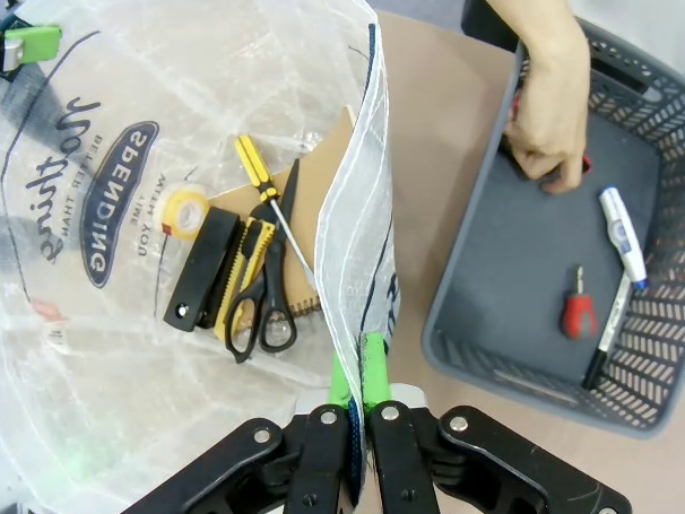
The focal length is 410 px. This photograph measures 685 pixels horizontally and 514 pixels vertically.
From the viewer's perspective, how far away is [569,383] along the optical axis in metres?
0.35

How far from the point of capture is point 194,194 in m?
0.34

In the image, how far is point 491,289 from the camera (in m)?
0.38

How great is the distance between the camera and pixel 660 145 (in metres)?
0.34

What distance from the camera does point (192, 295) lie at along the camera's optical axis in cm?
33.7

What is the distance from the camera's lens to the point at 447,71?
41.7cm

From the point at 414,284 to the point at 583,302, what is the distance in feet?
0.56

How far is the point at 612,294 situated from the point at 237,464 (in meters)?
0.41

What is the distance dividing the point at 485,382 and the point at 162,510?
25.7 cm

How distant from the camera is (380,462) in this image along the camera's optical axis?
0.265ft

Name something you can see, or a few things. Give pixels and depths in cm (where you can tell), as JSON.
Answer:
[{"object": "marker", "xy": [622, 235], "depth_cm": 34.4}, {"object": "tape roll", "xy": [184, 211]}, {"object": "yellow screwdriver", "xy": [259, 167], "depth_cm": 33.8}, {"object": "black box", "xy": [202, 269], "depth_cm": 34.0}, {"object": "black pen", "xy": [607, 337], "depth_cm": 35.4}]

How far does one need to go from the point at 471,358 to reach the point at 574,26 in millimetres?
285

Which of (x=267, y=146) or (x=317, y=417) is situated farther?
(x=267, y=146)

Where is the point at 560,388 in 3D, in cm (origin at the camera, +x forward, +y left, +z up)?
(33.4, -20.4, -12.3)

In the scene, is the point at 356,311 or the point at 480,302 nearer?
the point at 356,311

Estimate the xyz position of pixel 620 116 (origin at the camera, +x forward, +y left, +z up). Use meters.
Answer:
(0.352, -0.297, 0.153)

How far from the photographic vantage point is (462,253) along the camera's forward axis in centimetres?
39.1

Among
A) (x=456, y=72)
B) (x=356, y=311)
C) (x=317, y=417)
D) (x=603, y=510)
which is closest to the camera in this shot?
(x=603, y=510)
